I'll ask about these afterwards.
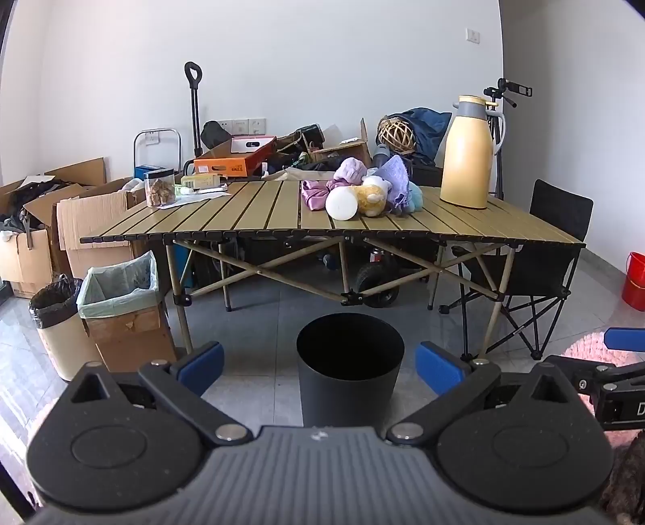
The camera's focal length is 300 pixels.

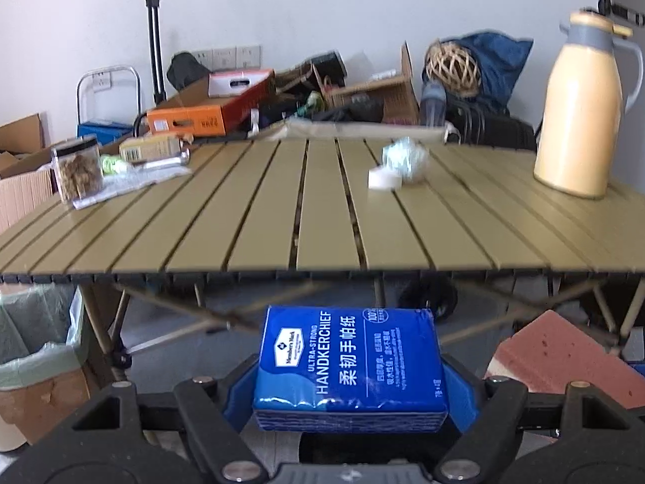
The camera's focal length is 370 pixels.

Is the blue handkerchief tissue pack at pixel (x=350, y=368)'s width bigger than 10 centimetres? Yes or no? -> no
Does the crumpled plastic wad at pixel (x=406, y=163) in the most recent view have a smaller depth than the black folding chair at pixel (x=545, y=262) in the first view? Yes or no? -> yes
